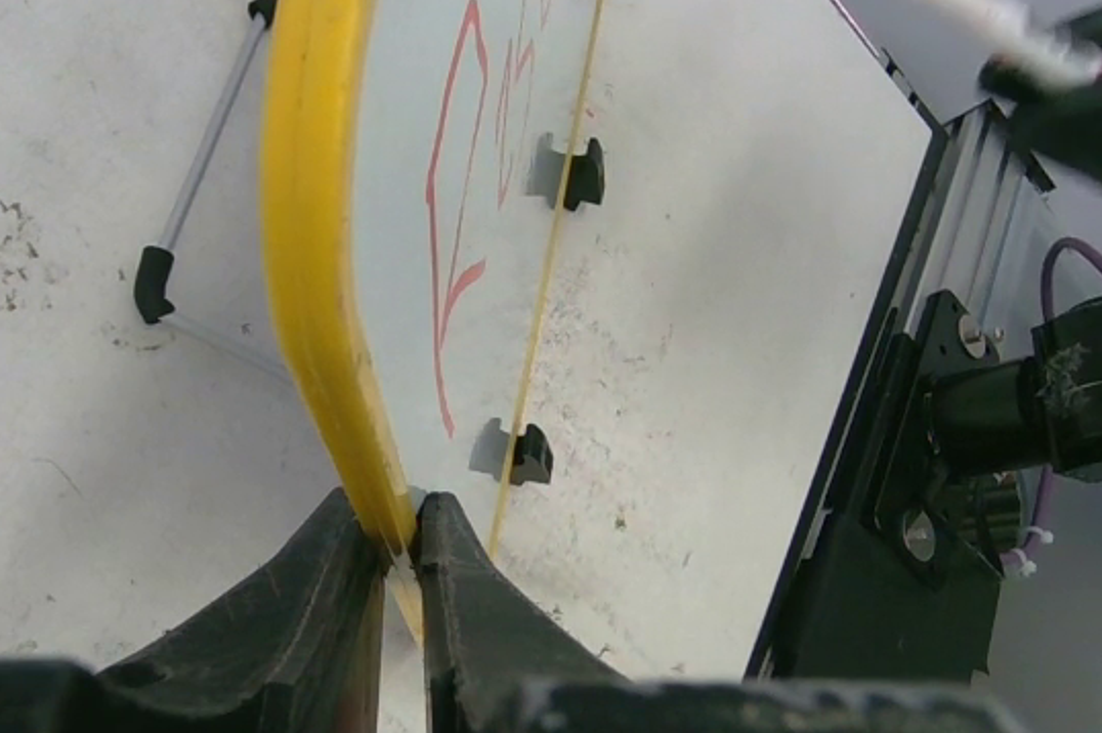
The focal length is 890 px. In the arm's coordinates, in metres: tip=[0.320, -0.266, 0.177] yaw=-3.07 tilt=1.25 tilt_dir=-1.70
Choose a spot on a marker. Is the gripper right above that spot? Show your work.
Marker: pixel (1062, 60)
Spot straight below the gripper: (151, 589)
Gap right in the image ≈ 0.130 m
Gap up in the image ≈ 0.104 m
Image right, in the arm's axes = (cos(yaw), sin(yaw)) = (cos(-3.07), sin(-3.07)) = (-0.997, -0.072)
Image up, in the arm's axes = (-sin(yaw), cos(yaw)) = (0.072, -0.997)
Move = gap right × image right + gap up × image up = 0.130 × (-0.997, -0.072) + 0.104 × (0.072, -0.997) = (-0.122, -0.113) m
New position = tip + move = (0.320, -0.266) + (-0.122, -0.113) = (0.198, -0.379) m
Distance to move = √((-0.122)² + (-0.113)²) = 0.166 m
Lined up (within 0.02 m)? 0.166 ≥ 0.02, so no
